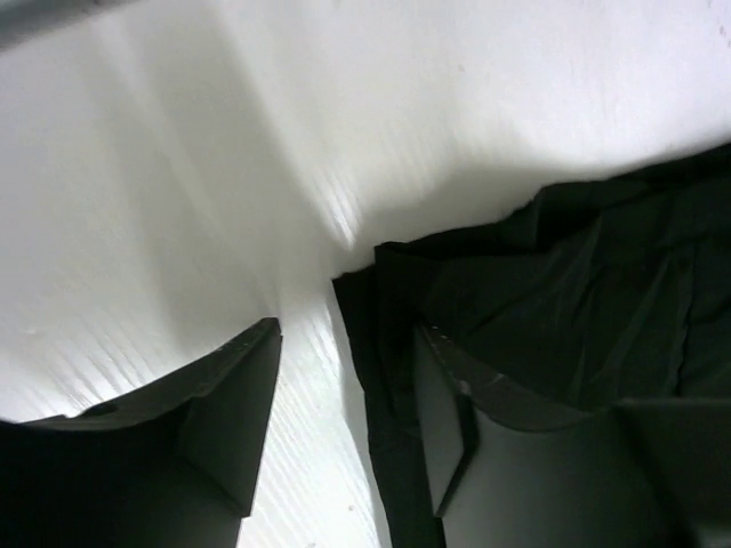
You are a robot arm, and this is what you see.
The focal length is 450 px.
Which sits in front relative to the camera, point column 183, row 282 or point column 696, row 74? point column 183, row 282
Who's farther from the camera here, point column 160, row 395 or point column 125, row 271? point column 125, row 271
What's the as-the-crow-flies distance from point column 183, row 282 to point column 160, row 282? 0.7cm
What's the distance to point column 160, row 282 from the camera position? 13.6cm
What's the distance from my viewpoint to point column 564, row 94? 16.7cm
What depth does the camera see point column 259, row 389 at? 12.7cm
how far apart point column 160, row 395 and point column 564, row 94 16.8cm
